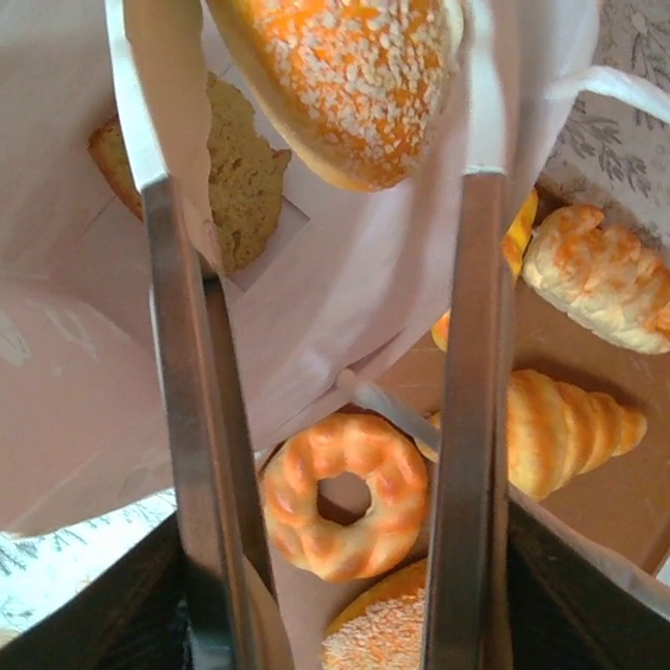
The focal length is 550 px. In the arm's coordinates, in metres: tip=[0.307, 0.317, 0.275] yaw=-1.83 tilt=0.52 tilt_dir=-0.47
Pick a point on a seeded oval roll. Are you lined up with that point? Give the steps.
Seeded oval roll: pixel (352, 77)
Spot straight below the gripper: (293, 404)
Error right in the image ≈ 0.004 m
Error up in the image ≈ 0.085 m
Image right, in the arm's axes = (cos(yaw), sin(yaw)) = (cos(-1.83), sin(-1.83)) = (-0.256, -0.967)
Image up, in the arm's axes = (-sin(yaw), cos(yaw)) = (0.967, -0.256)
Move = error right · image right + error up · image up = 0.004 · (-0.256, -0.967) + 0.085 · (0.967, -0.256) = (0.081, -0.026) m
Target = tip + move = (0.307, 0.317) + (0.081, -0.026) = (0.388, 0.291) m
Length of the move = √(0.081² + (-0.026)²) = 0.085 m
Lined up (within 0.02 m)? 0.085 ≥ 0.02, so no
